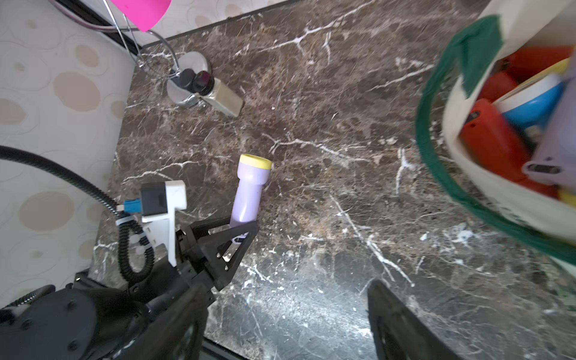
Q1. Hey, which is nearer the camera, pixel (477,304) or pixel (184,141)?
A1. Pixel (477,304).

Q2. How far off is pixel (182,110) from pixel (406,205)?
A2. 57.1 cm.

Q3. Okay, pixel (213,70) versus pixel (434,196): which one's closer to the camera?
A3. Pixel (434,196).

Q4. How far is pixel (434,196) from pixel (184,141)?
A4. 55.4 cm.

Q5. Not the pixel distance, the real one: how far is pixel (213,70) from pixel (194,105)?
A5. 10.0 cm.

Q6. Answer this for the image: pixel (182,110) closer to the camera than pixel (406,205)? Return a boolean.
A6. False

